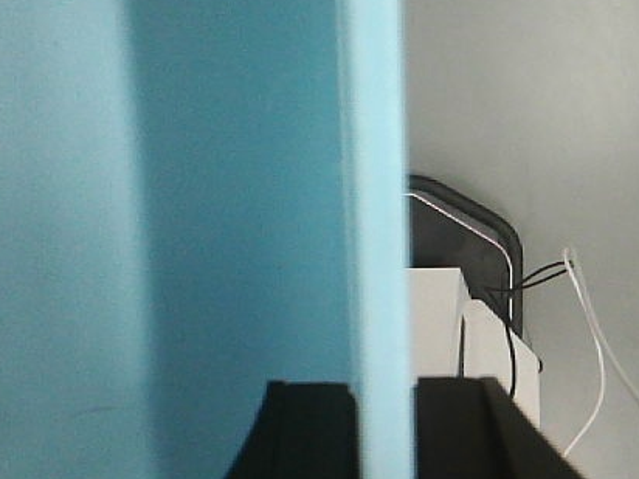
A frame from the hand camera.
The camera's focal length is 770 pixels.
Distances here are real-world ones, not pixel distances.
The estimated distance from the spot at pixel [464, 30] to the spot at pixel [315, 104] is 88.6 cm.
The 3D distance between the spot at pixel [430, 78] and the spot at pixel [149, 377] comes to 93.5 cm.
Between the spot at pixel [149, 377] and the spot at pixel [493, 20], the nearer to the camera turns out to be the spot at pixel [149, 377].
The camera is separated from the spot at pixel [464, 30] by 102.9 cm.
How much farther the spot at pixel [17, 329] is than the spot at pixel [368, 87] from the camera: 11.5 cm.
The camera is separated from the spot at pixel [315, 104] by 20.4 cm.
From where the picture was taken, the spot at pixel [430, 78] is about 108.4 cm away.
